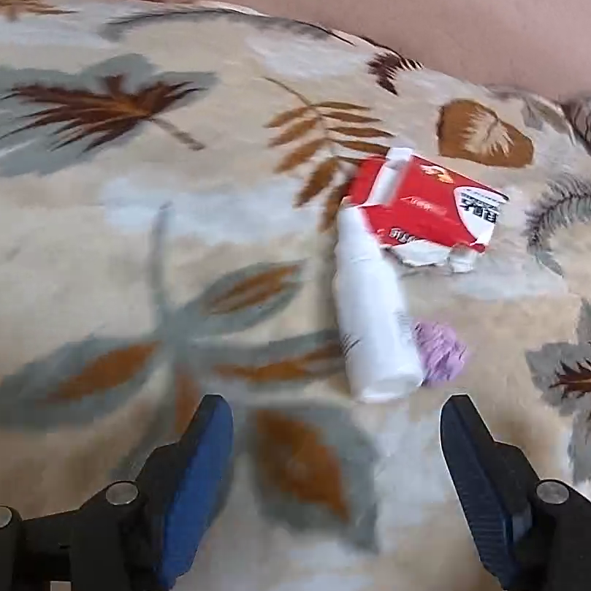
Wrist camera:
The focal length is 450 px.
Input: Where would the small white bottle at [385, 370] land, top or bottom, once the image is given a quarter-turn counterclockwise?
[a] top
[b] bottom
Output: a
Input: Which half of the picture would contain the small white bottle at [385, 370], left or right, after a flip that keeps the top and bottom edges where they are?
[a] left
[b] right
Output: a
